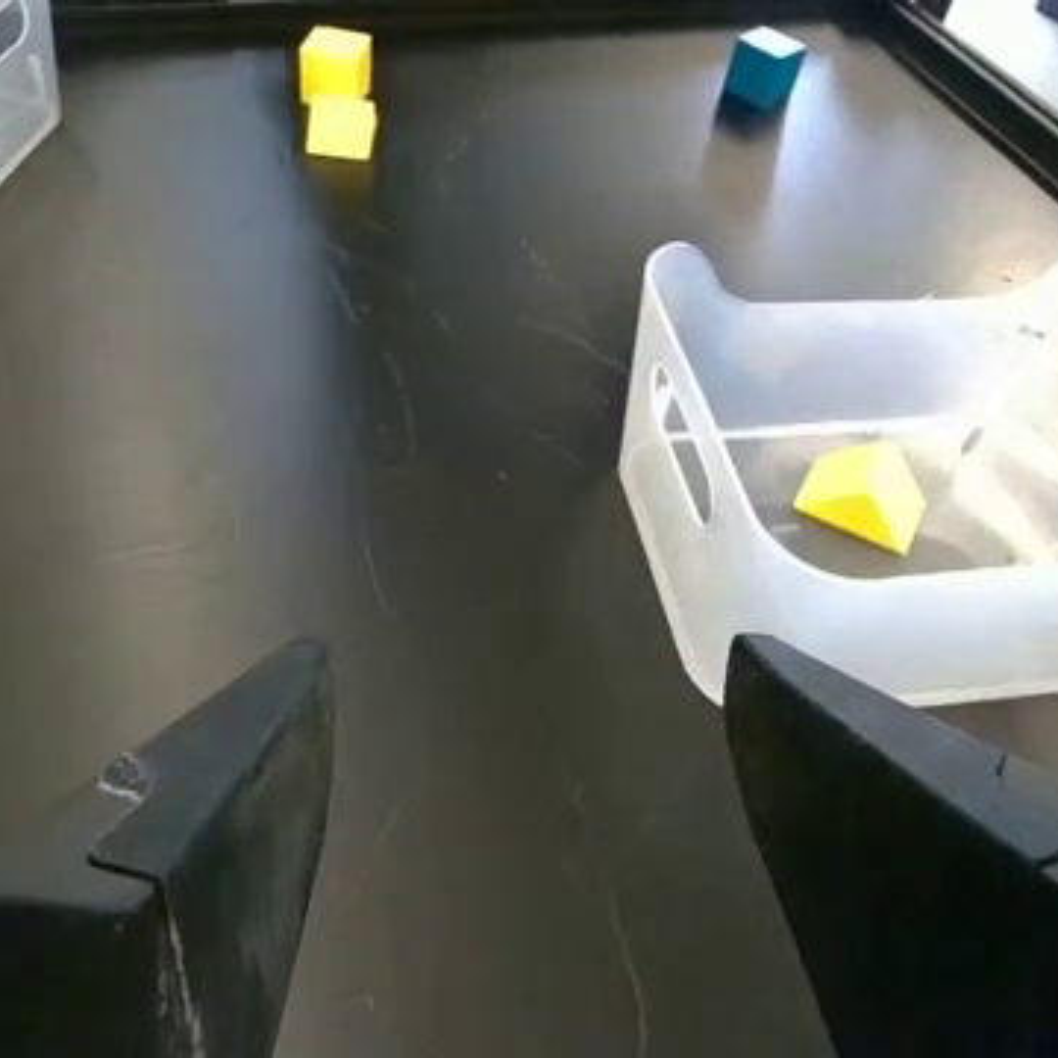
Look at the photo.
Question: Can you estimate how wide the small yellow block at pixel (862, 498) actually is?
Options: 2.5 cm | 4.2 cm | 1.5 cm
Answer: 4.2 cm

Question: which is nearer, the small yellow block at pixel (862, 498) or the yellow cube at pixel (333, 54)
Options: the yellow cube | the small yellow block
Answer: the small yellow block

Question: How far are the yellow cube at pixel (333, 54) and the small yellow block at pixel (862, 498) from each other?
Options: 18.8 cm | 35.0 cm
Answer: 35.0 cm

